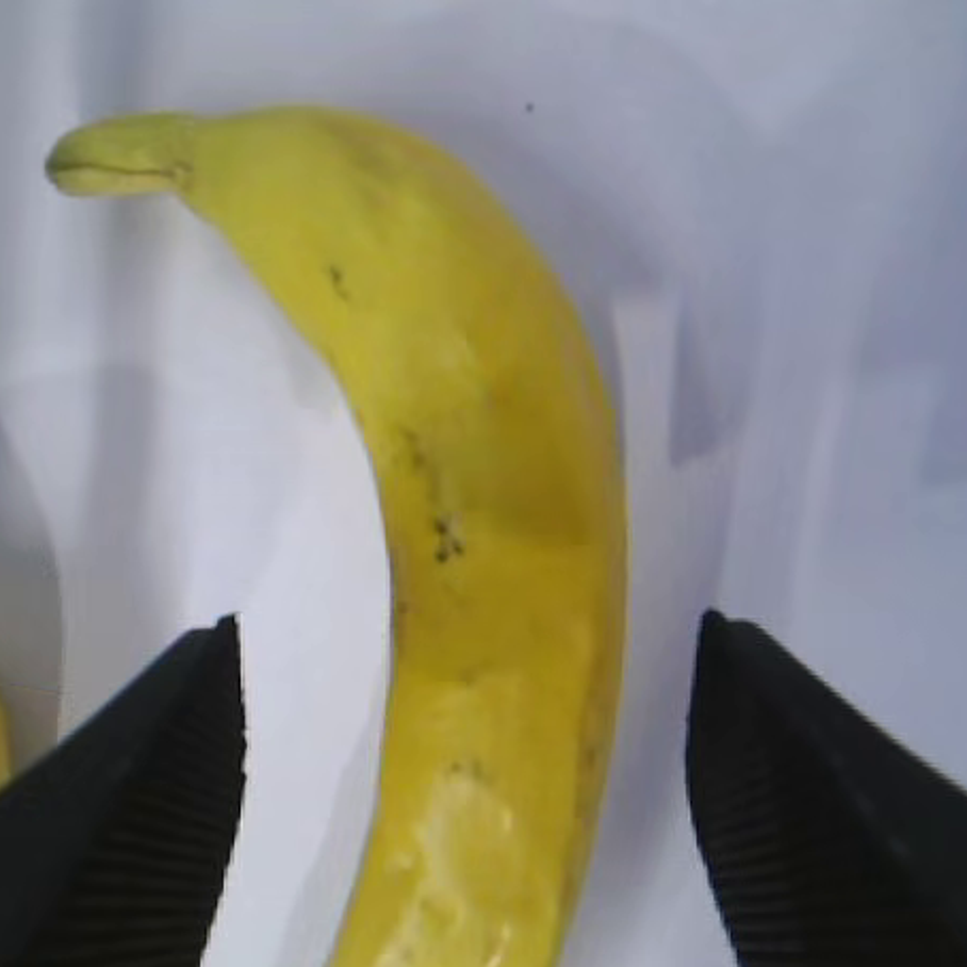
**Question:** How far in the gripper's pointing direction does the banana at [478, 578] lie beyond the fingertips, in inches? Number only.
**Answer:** 0.4

